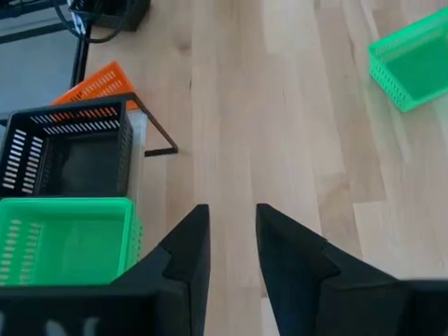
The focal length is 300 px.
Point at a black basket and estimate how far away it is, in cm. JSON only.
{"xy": [66, 150], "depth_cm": 40.6}
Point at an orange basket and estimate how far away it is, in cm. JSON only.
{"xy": [107, 83], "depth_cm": 56.3}
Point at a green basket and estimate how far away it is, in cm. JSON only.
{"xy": [443, 50], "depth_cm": 47.1}
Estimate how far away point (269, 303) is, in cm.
41.8
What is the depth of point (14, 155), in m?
0.37
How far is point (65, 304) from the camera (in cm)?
3.3
